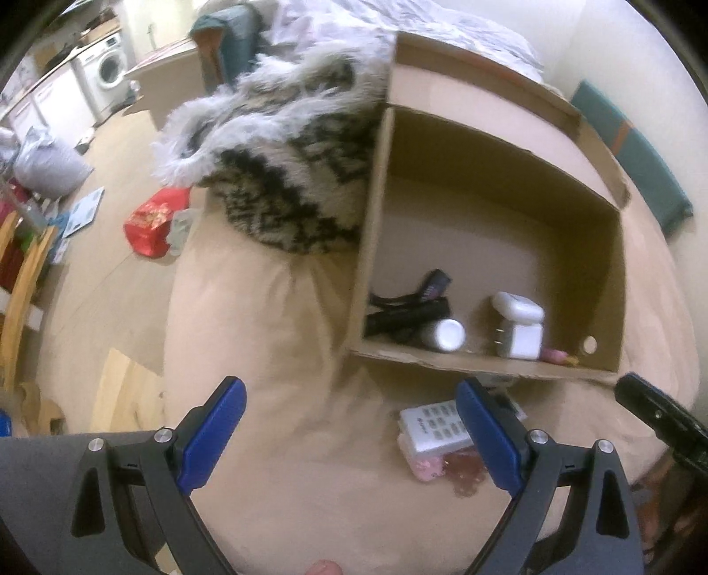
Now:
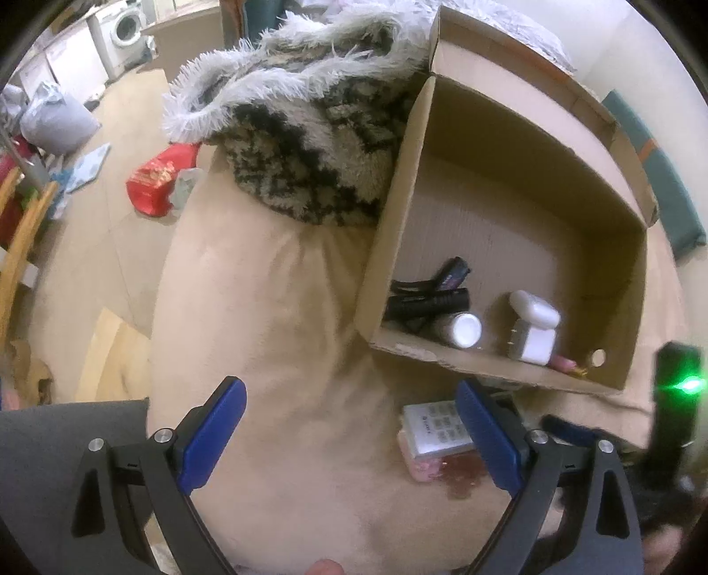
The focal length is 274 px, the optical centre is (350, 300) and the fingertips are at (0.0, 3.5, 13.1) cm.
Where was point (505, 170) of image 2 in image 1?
[472, 181]
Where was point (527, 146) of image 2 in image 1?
[488, 156]
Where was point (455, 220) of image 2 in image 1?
[430, 235]
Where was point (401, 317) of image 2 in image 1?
[388, 330]
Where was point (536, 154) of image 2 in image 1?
[498, 162]
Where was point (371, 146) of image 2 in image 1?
[345, 177]
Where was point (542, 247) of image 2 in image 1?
[519, 248]
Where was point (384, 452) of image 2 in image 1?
[386, 455]
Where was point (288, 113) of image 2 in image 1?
[268, 155]
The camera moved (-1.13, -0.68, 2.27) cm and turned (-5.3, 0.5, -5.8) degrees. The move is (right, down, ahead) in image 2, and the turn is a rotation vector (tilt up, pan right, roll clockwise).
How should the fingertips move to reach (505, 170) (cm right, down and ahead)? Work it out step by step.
Match in image 1: (472, 181)
Lens distortion: too large to triangulate
Depth ≈ 21.1 cm
Right of the camera ≈ 14.9 cm
Down from the camera ≈ -12.5 cm
Offset = (right, down, depth) - fingertips = (14.9, -12.5, 21.1) - (0.0, 3.5, 13.1) = (14.9, -16.0, 8.0) cm
Is that point where the fingertips would close? no
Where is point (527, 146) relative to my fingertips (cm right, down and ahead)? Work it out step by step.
Match in image 1: (488, 156)
Lens distortion: too large to triangulate
Depth ≈ 16.2 cm
Right of the camera ≈ 14.4 cm
Down from the camera ≈ -12.6 cm
Offset = (right, down, depth) - fingertips = (14.4, -12.6, 16.2) - (0.0, 3.5, 13.1) = (14.4, -16.1, 3.1) cm
Is that point where the fingertips would close? no
